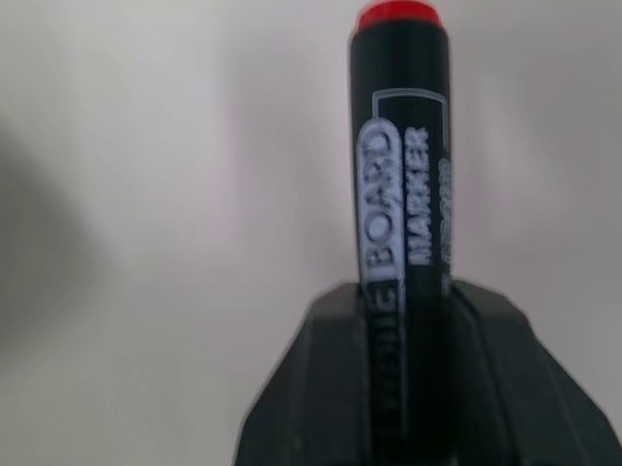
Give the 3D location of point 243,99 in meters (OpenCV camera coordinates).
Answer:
(-0.016, -0.033, 0.137)

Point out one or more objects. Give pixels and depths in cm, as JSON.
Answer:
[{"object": "red marker", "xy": [400, 204], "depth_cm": 8.2}]

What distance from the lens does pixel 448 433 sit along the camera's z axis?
8.0 cm

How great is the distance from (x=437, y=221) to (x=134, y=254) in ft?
0.268

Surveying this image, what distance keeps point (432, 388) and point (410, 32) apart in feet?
0.178

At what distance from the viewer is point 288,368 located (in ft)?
0.226

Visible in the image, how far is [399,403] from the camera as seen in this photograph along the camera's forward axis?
0.263ft

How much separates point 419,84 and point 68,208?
0.322 ft

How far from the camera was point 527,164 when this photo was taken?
118 millimetres

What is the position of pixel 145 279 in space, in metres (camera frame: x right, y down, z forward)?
(-0.039, 0.011, 0.133)

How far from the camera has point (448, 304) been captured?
8.2cm

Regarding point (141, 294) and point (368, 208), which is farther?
point (141, 294)

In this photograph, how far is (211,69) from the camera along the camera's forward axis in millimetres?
141

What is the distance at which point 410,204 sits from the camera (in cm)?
8.2

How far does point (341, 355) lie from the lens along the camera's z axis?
0.224 ft

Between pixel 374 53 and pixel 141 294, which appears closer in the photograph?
pixel 374 53

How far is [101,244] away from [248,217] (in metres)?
0.038
